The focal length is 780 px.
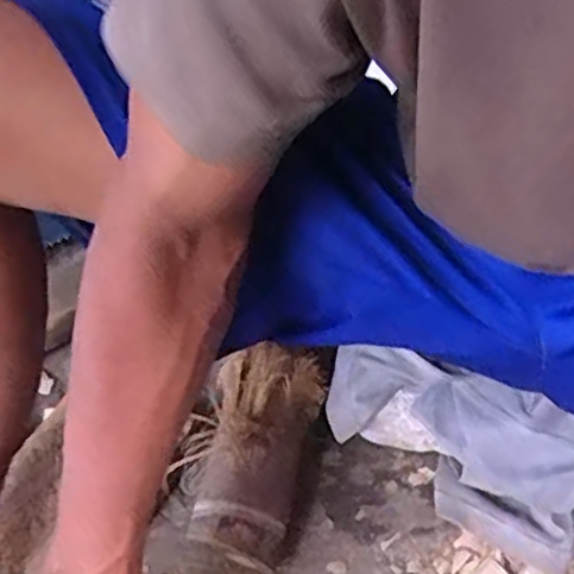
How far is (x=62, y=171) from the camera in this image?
461mm

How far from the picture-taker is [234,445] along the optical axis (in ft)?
1.94

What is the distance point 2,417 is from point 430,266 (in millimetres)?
293

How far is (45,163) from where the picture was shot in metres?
0.46

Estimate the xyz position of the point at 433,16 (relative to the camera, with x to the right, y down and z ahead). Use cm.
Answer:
(4.3, -8.0, 23.1)

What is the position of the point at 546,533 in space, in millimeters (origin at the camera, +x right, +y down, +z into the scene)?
(200, 190, 592)

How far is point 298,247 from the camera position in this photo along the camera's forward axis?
1.602 ft

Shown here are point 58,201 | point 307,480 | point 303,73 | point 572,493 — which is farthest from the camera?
point 307,480

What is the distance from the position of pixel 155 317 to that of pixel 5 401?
0.16m

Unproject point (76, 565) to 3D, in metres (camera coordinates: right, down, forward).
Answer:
(-0.114, 0.150, 0.424)

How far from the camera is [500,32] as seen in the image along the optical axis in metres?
0.23

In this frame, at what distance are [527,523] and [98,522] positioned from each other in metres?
0.34

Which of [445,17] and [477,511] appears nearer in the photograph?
[445,17]

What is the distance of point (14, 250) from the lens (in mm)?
482

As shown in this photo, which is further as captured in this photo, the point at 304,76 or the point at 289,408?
the point at 289,408

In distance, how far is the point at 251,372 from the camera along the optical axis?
2.042 ft

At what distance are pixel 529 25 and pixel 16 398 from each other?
413mm

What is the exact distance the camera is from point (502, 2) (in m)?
0.22

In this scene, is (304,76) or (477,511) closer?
(304,76)

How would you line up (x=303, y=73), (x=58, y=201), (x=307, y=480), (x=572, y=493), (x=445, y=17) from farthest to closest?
(x=307, y=480) → (x=572, y=493) → (x=58, y=201) → (x=303, y=73) → (x=445, y=17)

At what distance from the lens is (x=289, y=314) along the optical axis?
0.52 meters

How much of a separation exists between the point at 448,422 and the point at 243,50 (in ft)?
1.26

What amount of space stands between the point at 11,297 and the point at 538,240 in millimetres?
326
